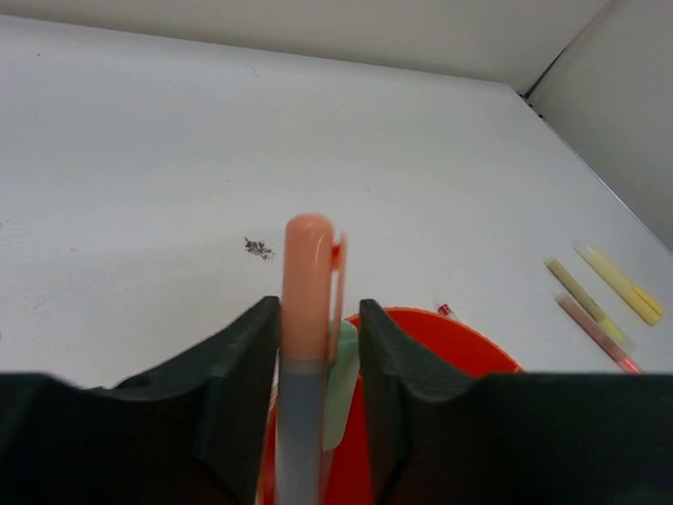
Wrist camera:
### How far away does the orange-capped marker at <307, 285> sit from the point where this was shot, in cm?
That's 12.2 centimeters.

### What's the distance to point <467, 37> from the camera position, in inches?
Approximately 23.8 inches.

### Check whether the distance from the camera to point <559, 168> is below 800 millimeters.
Yep.

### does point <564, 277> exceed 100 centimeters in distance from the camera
Nope.

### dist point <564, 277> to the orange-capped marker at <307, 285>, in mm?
Approximately 395 millimeters.

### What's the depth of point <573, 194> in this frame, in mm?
Point <573, 194> sits about 576 millimeters away.

